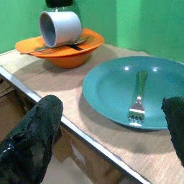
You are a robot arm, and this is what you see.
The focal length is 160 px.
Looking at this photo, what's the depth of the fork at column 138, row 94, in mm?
289 mm
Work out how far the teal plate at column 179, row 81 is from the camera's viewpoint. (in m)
0.303 m
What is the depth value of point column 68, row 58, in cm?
36.3 cm
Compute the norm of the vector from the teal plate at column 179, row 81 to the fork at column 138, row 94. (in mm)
94 mm
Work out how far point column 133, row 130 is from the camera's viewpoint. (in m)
0.235 m
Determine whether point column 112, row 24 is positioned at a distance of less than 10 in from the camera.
no
